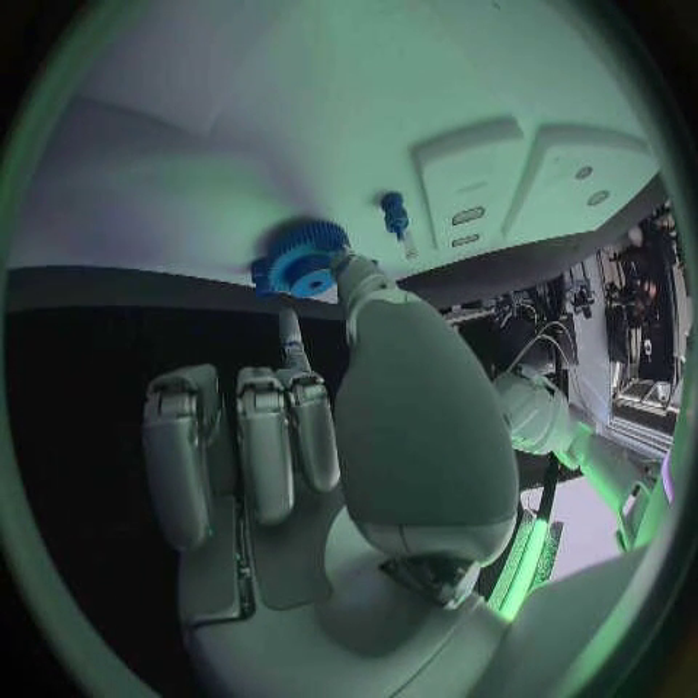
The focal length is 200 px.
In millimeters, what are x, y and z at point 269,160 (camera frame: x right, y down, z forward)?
(-30, -63, 63)

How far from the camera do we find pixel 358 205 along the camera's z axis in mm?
104

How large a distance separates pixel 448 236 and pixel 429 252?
0.148 ft

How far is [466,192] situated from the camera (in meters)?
0.084

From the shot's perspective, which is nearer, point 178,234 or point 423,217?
point 178,234

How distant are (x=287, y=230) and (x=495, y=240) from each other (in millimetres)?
187

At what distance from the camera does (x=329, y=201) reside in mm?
96

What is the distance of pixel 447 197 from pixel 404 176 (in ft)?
0.089

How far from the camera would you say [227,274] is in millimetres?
143

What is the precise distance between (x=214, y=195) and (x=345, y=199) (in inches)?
2.68

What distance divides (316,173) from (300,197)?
0.052 ft

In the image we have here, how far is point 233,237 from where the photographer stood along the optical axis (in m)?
0.104

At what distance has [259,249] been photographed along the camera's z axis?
124 millimetres

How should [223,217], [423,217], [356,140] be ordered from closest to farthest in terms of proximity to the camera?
[356,140] → [223,217] → [423,217]

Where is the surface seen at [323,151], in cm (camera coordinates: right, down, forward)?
(-0.8, -6.6, 6.5)

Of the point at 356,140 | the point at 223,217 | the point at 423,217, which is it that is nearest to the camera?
the point at 356,140

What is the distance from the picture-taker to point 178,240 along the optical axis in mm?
85

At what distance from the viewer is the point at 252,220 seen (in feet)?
0.313

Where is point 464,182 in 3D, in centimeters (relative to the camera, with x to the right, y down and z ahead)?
(6.3, -7.0, 7.7)

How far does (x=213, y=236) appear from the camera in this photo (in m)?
0.095

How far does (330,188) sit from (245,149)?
46 mm

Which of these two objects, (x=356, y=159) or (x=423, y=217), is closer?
(x=356, y=159)

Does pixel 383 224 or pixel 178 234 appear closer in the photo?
pixel 178 234
